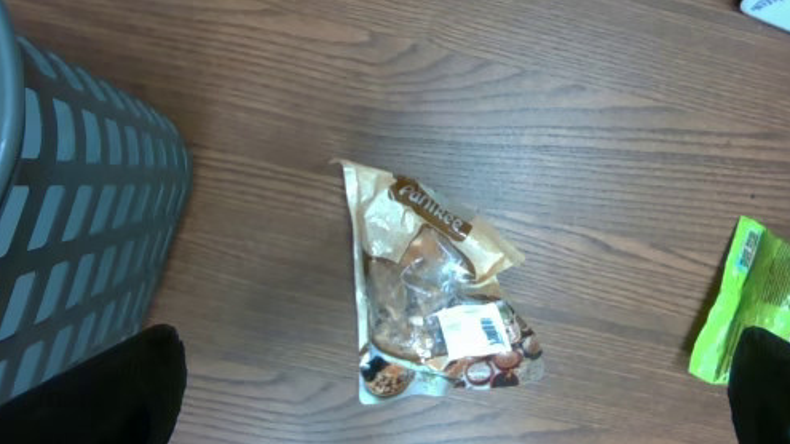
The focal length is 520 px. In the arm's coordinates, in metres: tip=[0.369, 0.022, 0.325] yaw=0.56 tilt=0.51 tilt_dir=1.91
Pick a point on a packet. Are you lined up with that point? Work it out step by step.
Packet: pixel (446, 339)
Where the gripper would land: (401, 230)
Gap right in the picture ≈ 0.034 m
Gap up in the picture ≈ -0.081 m
Picture right, in the arm's axes = (cos(yaw), sin(yaw)) = (cos(0.56), sin(0.56)) = (0.847, 0.531)
Picture up, in the arm's axes = (-sin(yaw), cos(yaw)) = (-0.531, 0.847)
Move = gap right × picture right + gap up × picture up = 0.034 × (0.847, 0.531) + (-0.081) × (-0.531, 0.847) = (0.072, -0.051) m
Target = tip + move = (0.369, 0.022) + (0.072, -0.051) = (0.441, -0.029) m
Length of the move = √(0.072² + (-0.051)²) = 0.088 m
Lined up (within 0.02 m)? 0.088 ≥ 0.02, so no
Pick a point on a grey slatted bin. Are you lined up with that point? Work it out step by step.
Grey slatted bin: pixel (63, 162)
Where the gripper would land: (401, 230)
Gap right in the picture ≈ -0.143 m
Gap up in the picture ≈ 0.041 m
Picture right, in the arm's axes = (cos(yaw), sin(yaw)) = (cos(0.56), sin(0.56)) = (0.847, 0.531)
Picture up, in the arm's axes = (-sin(yaw), cos(yaw)) = (-0.531, 0.847)
Move = gap right × picture right + gap up × picture up = -0.143 × (0.847, 0.531) + 0.041 × (-0.531, 0.847) = (-0.143, -0.041) m
Target = tip + move = (0.369, 0.022) + (-0.143, -0.041) = (0.226, -0.019) m
Length of the move = √((-0.143)² + (-0.041)²) = 0.149 m
Lined up (within 0.02 m)? 0.149 ≥ 0.02, so no
